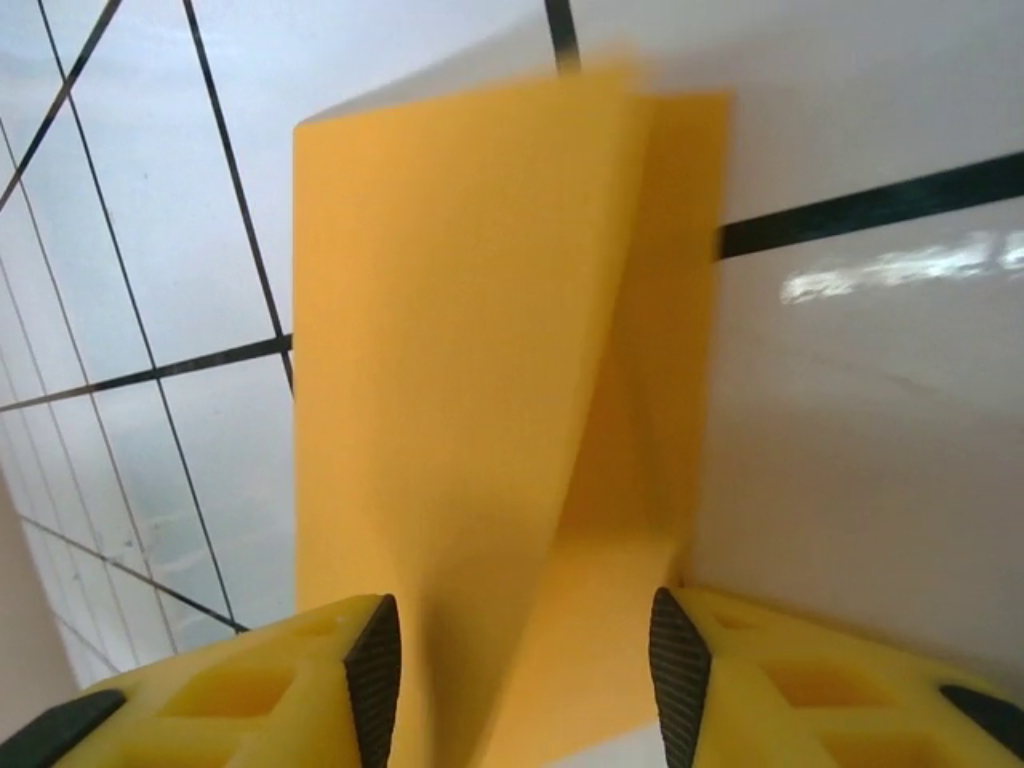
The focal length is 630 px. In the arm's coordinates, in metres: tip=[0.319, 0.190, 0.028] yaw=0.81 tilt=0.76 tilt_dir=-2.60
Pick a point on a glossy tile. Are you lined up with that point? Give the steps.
Glossy tile: at (133, 415)
Where the gripper would land if lowered straight down: (578, 586)
Gap right in the image ~ -0.230 m
Gap up in the image ~ -0.018 m, after correcting for the viewing angle (in raw pixels, the point is above the landing spot)
Image right, in the arm's axes = (cos(yaw), sin(yaw)) = (cos(0.81), sin(0.81)) = (0.689, 0.724)
Image up, in the arm's axes = (-sin(yaw), cos(yaw)) = (-0.724, 0.689)
Move = gap right * image right + gap up * image up = -0.230 * (0.689, 0.724) + (-0.018) * (-0.724, 0.689) = (-0.145, -0.179) m
Target = tip + move = (0.319, 0.190) + (-0.145, -0.179) = (0.174, 0.011) m
Length of the move = sqrt((-0.145)**2 + (-0.179)**2) = 0.230 m
Lined up (within 0.02 m)? 0.230 >= 0.02, so no
